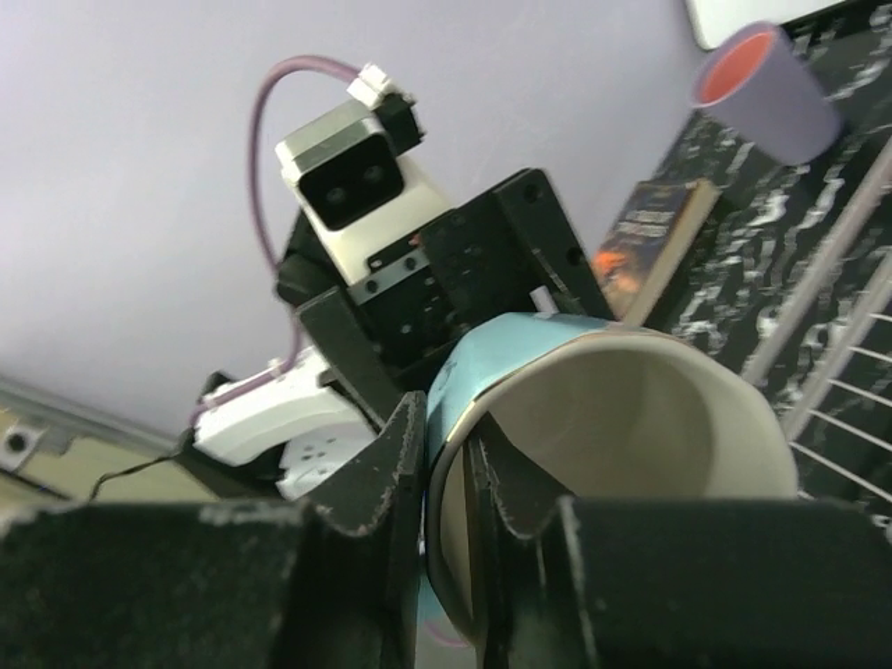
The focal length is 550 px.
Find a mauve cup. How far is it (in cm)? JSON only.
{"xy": [754, 87], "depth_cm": 47.5}
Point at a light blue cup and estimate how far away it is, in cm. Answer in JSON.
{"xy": [572, 414], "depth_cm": 18.0}
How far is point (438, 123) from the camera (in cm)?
71.0
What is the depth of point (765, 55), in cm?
46.3
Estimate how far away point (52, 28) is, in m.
0.582
